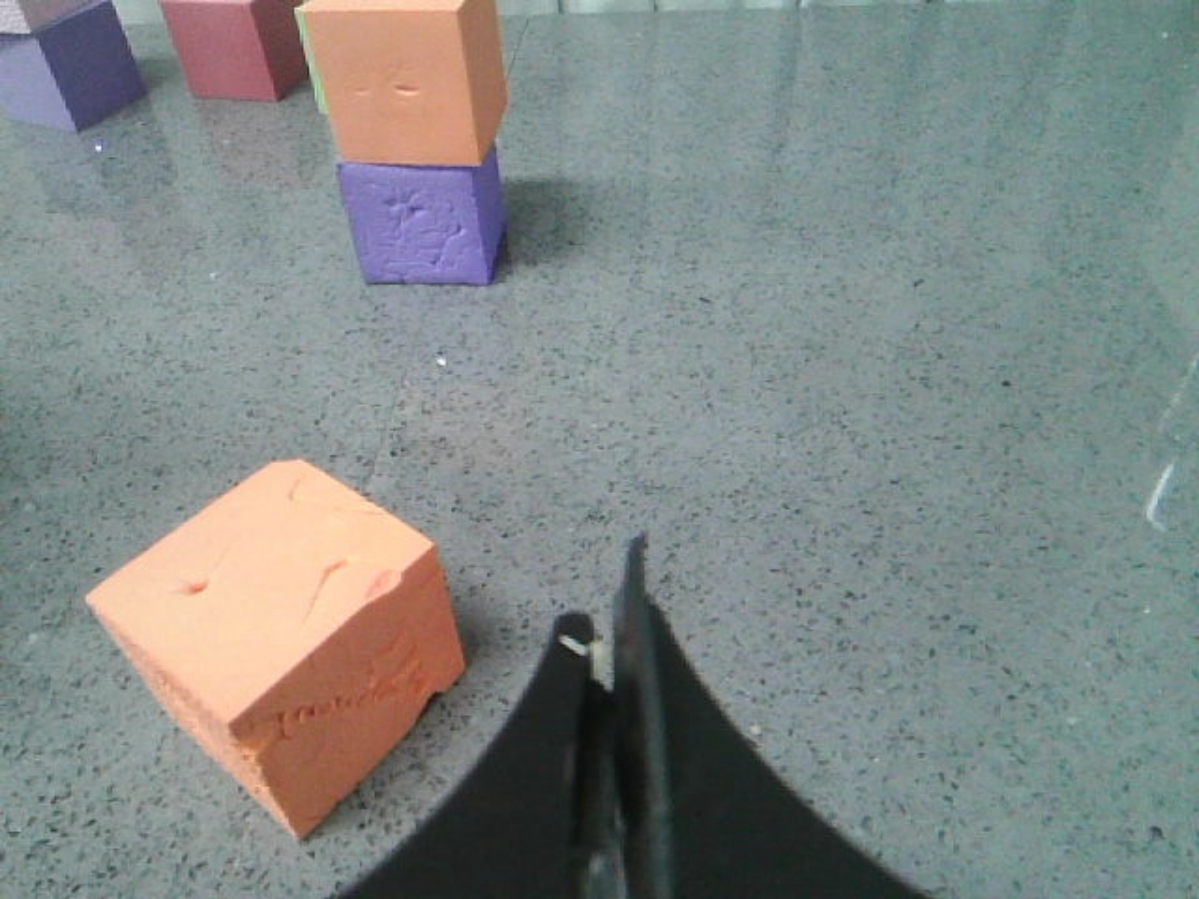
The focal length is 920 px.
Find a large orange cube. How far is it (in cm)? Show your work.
Position in the image: (409, 70)
Endpoints: (321, 83), (504, 83)
Size in pixels = 504 - 321 = 183 px
Physical size ≈ 7.7 cm
Depth = focal length × physical size / size in pixels = 920 × 7.7 / 183 = 38.7 cm
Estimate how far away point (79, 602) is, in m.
0.304
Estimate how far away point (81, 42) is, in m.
0.553
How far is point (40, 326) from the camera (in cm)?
41.8
